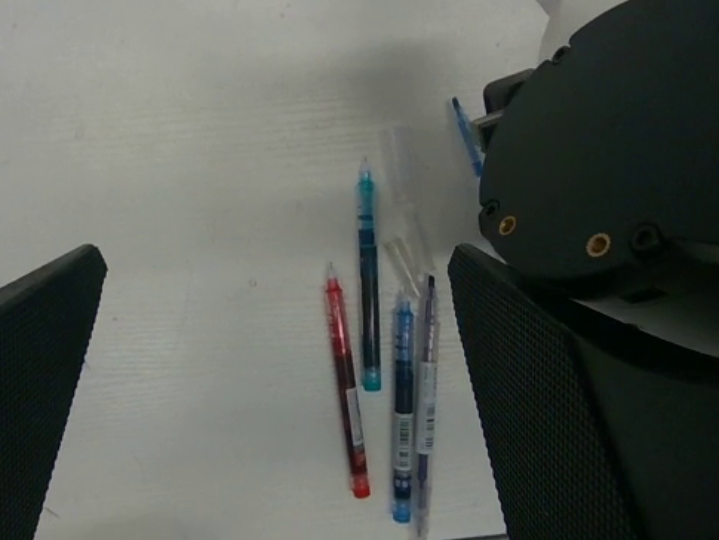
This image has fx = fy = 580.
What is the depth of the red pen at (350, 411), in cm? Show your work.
Physical span ~ 12.4 cm
Opposite edges: (330, 263), (362, 498)
Span in the image = sqrt((362 - 330)**2 + (498 - 263)**2) = 237 px
Distance from the camera = focal length * physical span / span in the image = 580 * 12.4 / 237 = 30.3 cm
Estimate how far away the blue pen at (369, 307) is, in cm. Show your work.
Physical span ~ 12.3 cm
Opposite edges: (364, 159), (372, 390)
Span in the image = sqrt((372 - 364)**2 + (390 - 159)**2) = 231 px
Distance from the camera = focal length * physical span / span in the image = 580 * 12.3 / 231 = 30.9 cm
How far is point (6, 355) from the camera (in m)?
0.102
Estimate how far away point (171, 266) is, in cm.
30.5
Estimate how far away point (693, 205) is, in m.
0.076
